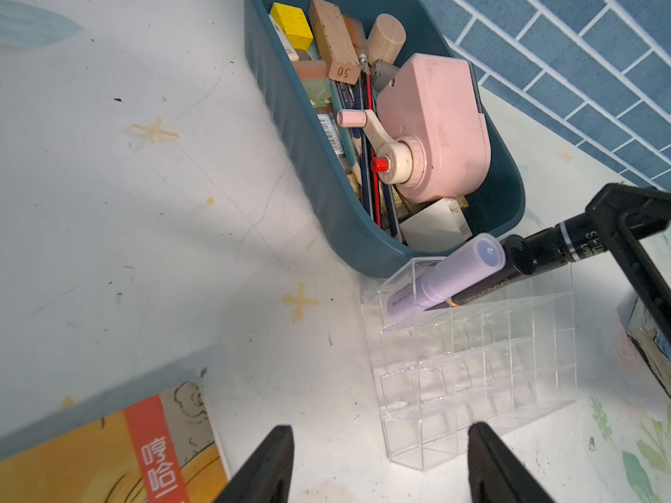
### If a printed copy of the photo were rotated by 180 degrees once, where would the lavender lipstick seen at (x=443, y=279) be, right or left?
left

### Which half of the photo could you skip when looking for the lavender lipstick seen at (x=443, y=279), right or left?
left

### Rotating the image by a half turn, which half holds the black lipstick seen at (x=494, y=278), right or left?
left

